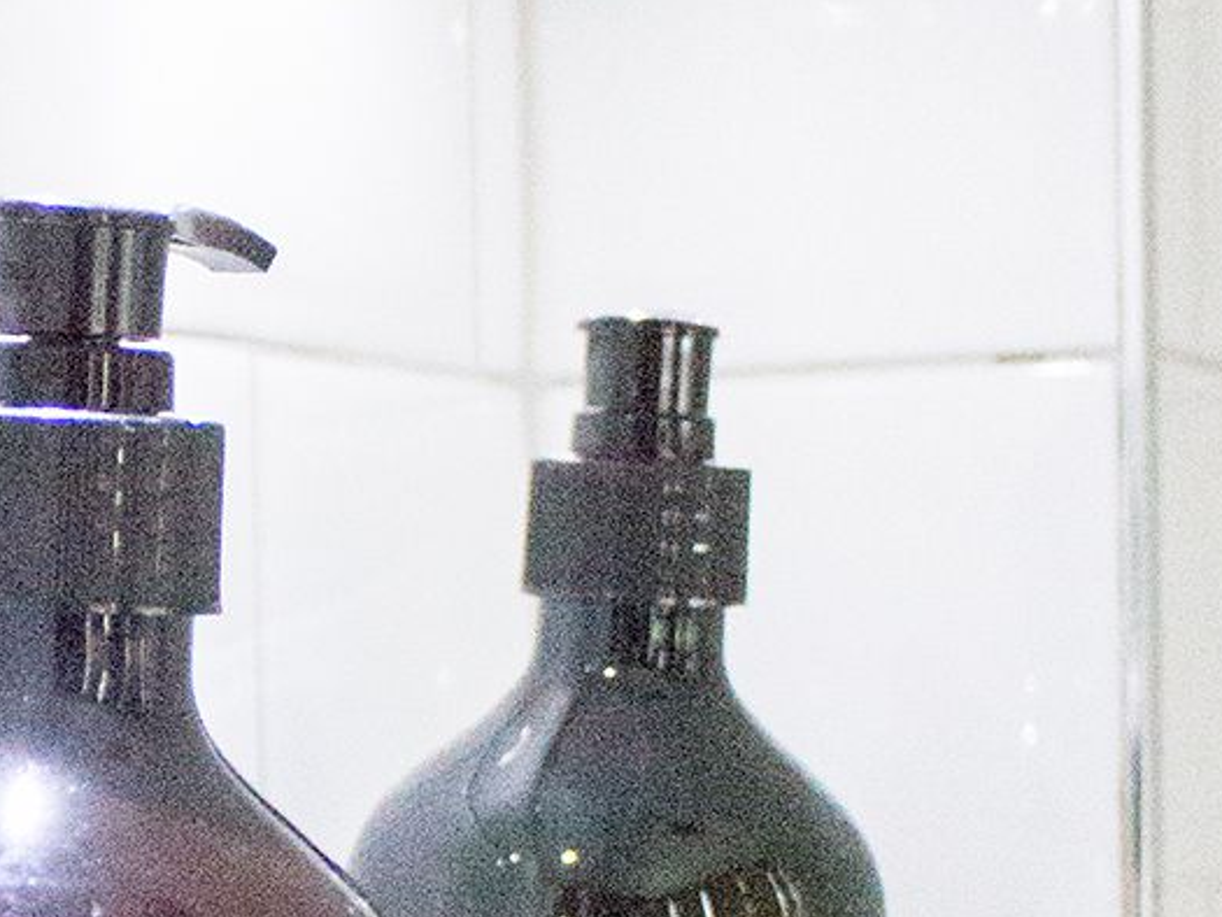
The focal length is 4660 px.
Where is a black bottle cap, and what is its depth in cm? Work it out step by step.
Position in the image: (75, 422)
Edges: (43, 606), (117, 208)
Apparent size = sqrt((117 - 43)^2 + (606 - 208)^2) = 405 px
Physical size: about 4.6 cm
Distance = focal length * physical size / apparent size = 4660 * 4.6 / 405 = 52.9 cm
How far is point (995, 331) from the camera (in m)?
0.846
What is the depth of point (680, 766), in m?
0.686
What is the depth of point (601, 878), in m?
0.678
